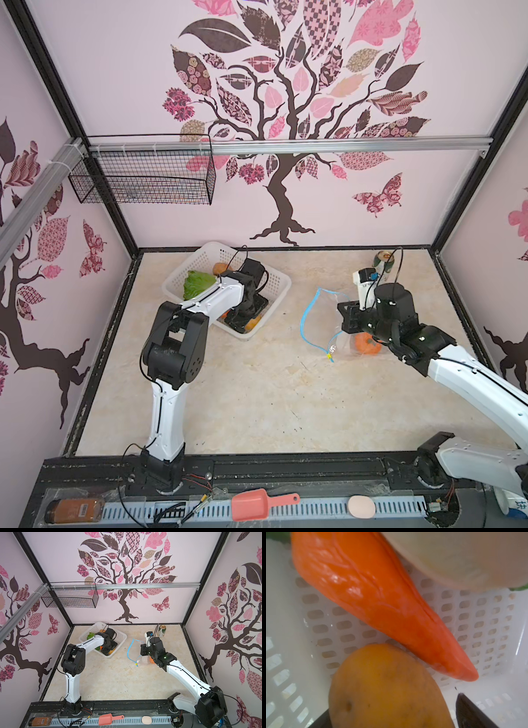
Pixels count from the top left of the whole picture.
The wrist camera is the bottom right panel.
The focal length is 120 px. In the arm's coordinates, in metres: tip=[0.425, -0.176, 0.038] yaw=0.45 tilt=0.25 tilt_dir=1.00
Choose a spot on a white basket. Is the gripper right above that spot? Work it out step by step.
White basket: pixel (491, 622)
Spot straight below the gripper: (394, 678)
Gap right in the image ≈ 0.094 m
Gap up in the image ≈ 0.047 m
Image right, in the arm's axes = (cos(yaw), sin(yaw)) = (cos(0.45), sin(0.45)) = (0.900, 0.435)
Image up, in the arm's axes = (-sin(yaw), cos(yaw)) = (-0.435, 0.900)
Move = gap right * image right + gap up * image up = 0.094 * (0.900, 0.435) + 0.047 * (-0.435, 0.900) = (0.064, 0.083) m
New position = tip + move = (0.425, -0.176) + (0.064, 0.083) = (0.489, -0.093) m
Distance to move = sqrt(0.064^2 + 0.083^2) = 0.105 m
Lined up (within 0.02 m)? 0.105 >= 0.02, so no
